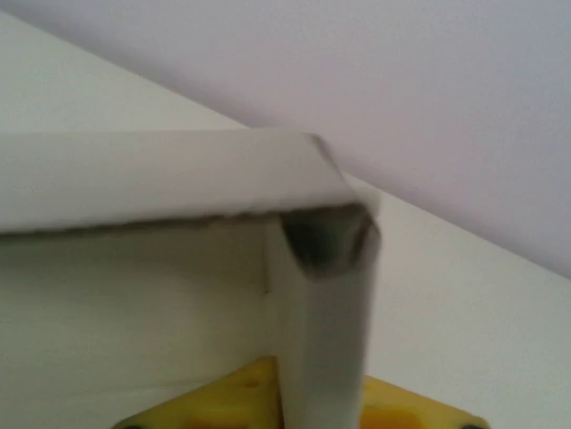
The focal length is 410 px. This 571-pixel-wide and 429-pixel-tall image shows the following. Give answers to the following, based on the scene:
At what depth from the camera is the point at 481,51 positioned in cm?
40.5

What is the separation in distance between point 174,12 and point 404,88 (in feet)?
0.899

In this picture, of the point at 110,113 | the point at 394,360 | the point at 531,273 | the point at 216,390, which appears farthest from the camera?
the point at 531,273

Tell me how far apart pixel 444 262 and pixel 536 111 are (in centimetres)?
18.9

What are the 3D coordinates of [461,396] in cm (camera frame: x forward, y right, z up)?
(34.1, 15.1, -15.6)

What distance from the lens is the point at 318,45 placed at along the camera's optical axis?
0.452 meters

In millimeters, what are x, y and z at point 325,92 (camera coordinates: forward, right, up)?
(486, 47, 143)

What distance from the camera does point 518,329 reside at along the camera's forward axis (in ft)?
1.379

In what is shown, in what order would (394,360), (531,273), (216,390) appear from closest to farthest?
(216,390) → (394,360) → (531,273)

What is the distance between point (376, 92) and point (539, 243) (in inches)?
12.05

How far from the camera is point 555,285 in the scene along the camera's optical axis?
0.497 meters

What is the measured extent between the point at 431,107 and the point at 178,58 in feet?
1.009

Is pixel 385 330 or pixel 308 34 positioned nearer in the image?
pixel 385 330

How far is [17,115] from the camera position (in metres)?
0.390

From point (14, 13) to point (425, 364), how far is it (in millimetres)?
617

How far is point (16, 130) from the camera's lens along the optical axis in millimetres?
377

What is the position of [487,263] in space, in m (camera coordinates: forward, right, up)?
(0.480, 0.241, -0.059)

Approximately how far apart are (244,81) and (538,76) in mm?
324

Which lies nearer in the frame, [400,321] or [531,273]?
[400,321]

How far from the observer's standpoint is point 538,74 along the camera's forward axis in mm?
403

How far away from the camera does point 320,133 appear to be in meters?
0.526

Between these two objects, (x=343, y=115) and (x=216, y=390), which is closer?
(x=216, y=390)

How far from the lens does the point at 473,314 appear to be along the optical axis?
413 millimetres
